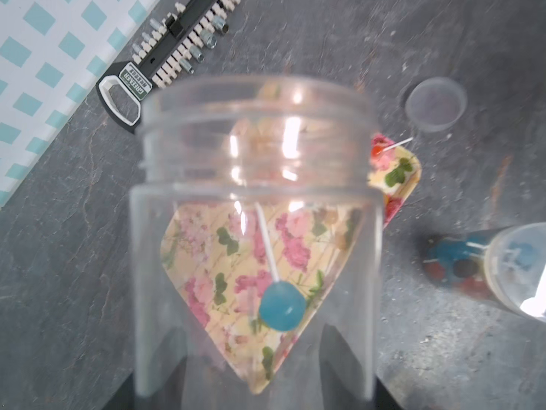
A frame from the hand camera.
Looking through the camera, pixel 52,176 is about 15.6 inches away.
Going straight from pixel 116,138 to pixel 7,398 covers 16.0 inches.
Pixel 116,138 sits 15.1 inches from the camera.
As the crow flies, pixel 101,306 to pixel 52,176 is 9.3 inches.
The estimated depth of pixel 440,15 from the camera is 12.7 inches.
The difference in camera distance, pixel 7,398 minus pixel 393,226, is 2.1 inches.
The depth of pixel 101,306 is 13.4 inches.
